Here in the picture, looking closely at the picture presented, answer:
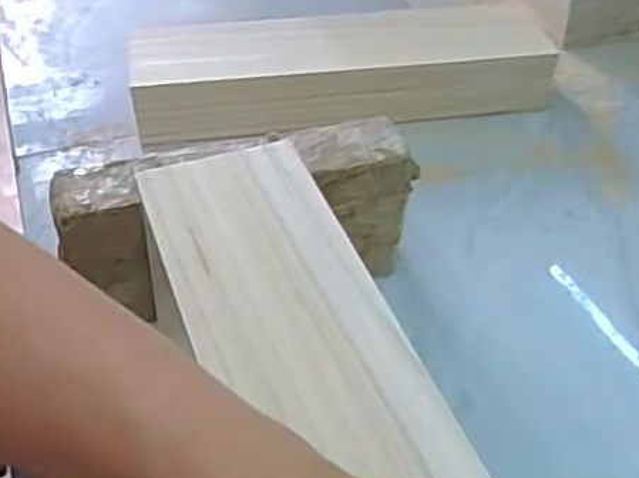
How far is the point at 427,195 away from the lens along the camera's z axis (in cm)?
60.4

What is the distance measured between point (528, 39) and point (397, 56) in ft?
0.359

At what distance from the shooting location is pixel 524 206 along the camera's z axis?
61.0cm

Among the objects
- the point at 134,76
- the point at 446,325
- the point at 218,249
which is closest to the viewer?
the point at 218,249

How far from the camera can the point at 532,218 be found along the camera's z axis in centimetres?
60.1

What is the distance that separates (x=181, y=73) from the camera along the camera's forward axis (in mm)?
622

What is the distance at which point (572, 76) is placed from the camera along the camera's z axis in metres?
0.745

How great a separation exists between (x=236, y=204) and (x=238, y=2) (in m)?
0.472

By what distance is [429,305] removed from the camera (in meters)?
0.538

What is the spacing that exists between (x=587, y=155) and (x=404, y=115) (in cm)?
14.7

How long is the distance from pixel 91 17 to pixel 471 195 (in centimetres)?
42.9

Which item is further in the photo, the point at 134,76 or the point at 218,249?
the point at 134,76

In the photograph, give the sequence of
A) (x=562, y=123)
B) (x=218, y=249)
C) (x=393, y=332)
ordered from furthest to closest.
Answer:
(x=562, y=123)
(x=218, y=249)
(x=393, y=332)

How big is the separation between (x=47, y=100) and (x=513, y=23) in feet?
1.319

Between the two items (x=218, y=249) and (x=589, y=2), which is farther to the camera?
(x=589, y=2)

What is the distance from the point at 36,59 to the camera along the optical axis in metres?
0.738

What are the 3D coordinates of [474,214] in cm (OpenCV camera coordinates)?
(11.2, -1.9, 59.8)

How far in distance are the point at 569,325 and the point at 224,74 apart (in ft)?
1.011

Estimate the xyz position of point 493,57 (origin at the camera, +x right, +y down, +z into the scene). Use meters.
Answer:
(0.137, -0.144, 0.648)

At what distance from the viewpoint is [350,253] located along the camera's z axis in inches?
15.23

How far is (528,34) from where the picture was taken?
66.1 cm

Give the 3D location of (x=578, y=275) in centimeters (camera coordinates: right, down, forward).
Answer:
(17.2, 2.3, 55.8)

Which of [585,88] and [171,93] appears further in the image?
[585,88]
